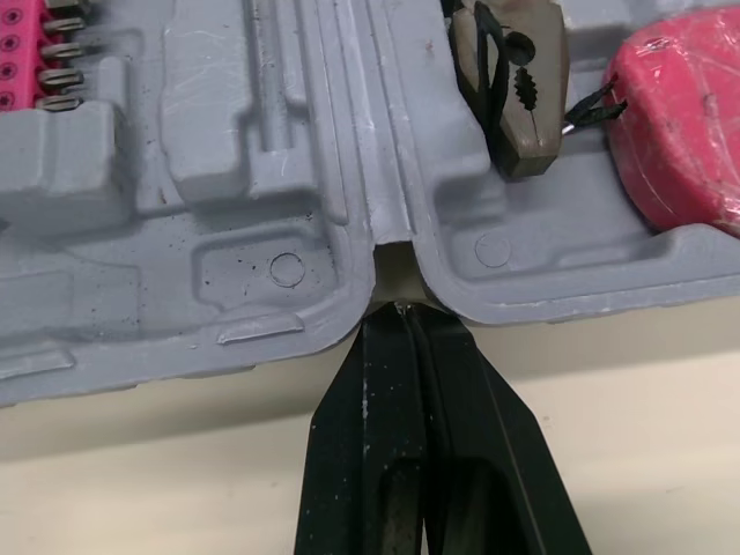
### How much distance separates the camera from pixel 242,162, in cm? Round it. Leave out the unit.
10

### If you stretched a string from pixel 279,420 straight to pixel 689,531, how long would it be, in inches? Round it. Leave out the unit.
4

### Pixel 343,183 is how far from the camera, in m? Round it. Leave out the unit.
0.09

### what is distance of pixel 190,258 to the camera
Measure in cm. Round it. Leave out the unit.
10

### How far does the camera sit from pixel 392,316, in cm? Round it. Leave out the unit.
9

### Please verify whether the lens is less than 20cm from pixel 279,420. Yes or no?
Yes.

